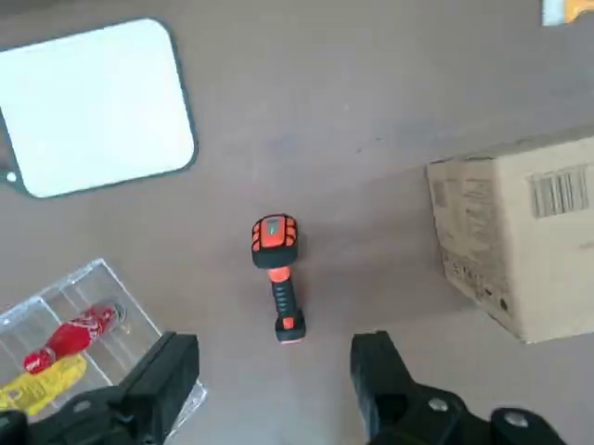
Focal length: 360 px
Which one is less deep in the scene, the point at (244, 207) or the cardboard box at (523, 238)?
That's the cardboard box at (523, 238).
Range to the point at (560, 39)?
Roughly 54.4cm from the viewpoint.
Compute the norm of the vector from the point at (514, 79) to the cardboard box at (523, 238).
approx 32.8cm
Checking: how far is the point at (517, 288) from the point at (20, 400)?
I'd say 63.0cm.
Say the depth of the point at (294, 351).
Somewhere near 63.9cm.
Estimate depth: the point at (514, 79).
Around 55.5cm.
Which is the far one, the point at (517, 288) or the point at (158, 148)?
The point at (158, 148) is deeper.
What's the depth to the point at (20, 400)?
Looks like 47.6cm.
